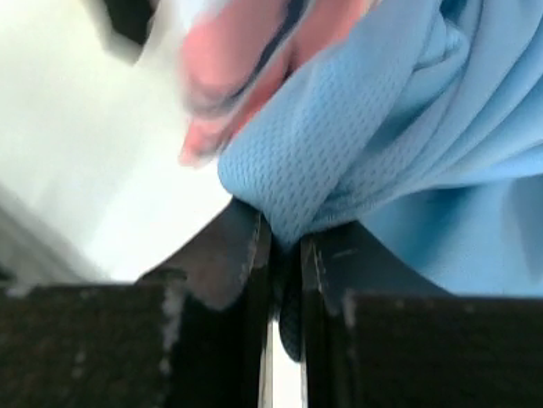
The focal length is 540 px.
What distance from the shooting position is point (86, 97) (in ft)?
1.413

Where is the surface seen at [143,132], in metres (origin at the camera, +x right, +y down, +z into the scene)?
(-0.097, -0.055, 0.413)

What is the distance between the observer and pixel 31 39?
454 millimetres

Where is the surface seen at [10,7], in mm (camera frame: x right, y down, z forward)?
(-229, -172, 466)

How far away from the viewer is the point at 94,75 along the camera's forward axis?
0.432 meters

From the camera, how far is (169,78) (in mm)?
413

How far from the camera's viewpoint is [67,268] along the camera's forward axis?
409 millimetres

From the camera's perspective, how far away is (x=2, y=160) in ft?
1.450

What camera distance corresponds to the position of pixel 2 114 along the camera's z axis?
44.9 cm

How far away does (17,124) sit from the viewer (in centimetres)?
44.4

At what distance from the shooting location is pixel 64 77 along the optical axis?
43.9cm
